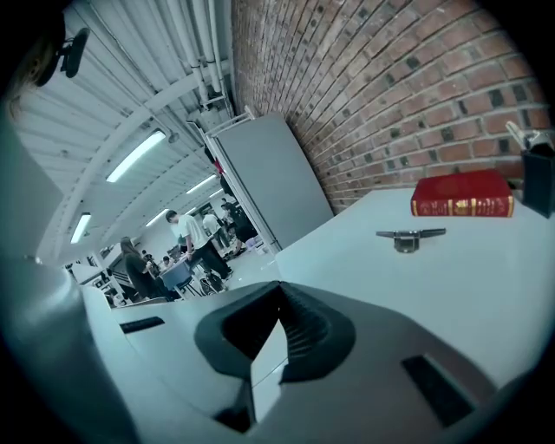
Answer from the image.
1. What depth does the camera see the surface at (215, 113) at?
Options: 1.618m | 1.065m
1.618m
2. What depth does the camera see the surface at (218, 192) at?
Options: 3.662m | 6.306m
3.662m
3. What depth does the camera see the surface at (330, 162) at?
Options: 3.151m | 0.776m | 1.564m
0.776m
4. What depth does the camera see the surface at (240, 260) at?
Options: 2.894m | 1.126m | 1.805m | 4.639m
2.894m
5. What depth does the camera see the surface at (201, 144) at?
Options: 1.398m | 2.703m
2.703m
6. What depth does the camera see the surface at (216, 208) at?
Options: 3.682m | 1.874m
3.682m
